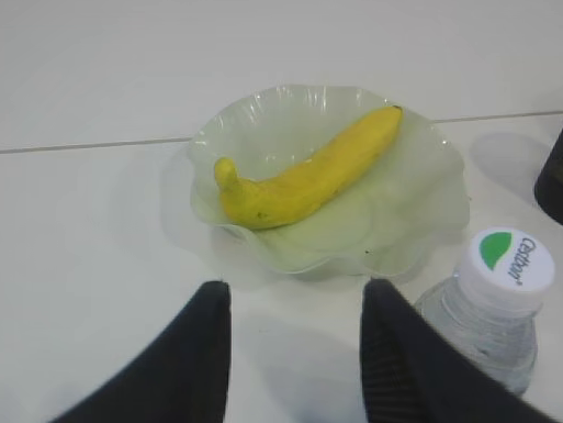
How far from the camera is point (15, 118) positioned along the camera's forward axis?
52.6 cm

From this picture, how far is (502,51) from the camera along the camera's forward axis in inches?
26.09

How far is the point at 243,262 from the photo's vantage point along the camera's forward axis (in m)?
0.419

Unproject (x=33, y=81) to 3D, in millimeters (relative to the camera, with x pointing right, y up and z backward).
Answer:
(-262, 137, -569)

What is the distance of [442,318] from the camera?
224 millimetres

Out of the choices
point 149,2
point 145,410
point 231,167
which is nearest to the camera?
point 145,410

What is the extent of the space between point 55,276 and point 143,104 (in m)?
0.217

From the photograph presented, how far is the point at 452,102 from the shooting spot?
58.2cm

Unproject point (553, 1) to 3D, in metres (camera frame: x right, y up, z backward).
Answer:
(0.393, 0.303, -0.765)

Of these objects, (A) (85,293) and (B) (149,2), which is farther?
(B) (149,2)

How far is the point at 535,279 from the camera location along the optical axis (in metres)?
0.194

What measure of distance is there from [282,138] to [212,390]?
40.1 cm

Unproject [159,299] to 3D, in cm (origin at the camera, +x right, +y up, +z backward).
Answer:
(-8.7, -6.3, -39.3)

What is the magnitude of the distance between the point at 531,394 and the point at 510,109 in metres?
0.329

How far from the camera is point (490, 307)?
0.200 metres

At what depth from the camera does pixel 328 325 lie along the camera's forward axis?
384 millimetres

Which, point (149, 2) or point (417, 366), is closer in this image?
point (417, 366)

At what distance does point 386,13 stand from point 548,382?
1.703ft

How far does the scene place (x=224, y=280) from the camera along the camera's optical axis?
40.6 centimetres

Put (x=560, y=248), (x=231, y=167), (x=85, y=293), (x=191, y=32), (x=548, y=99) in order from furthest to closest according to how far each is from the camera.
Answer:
1. (x=191, y=32)
2. (x=548, y=99)
3. (x=560, y=248)
4. (x=85, y=293)
5. (x=231, y=167)

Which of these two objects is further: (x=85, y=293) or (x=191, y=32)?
(x=191, y=32)

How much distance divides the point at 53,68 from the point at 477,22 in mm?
537

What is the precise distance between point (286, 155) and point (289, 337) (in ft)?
0.580
